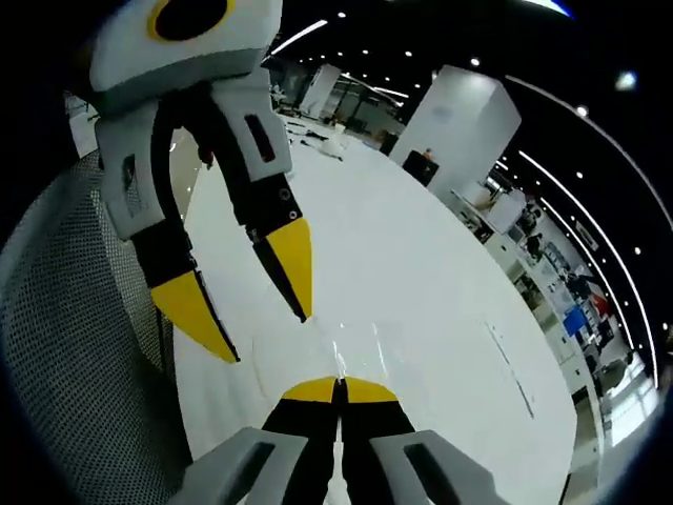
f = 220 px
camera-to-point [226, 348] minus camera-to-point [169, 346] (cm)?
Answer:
Something like -6.5 centimeters.
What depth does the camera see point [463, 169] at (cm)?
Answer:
I'd estimate 214.5 centimeters.
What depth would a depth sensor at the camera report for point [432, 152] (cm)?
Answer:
I'd say 215.2 centimeters.
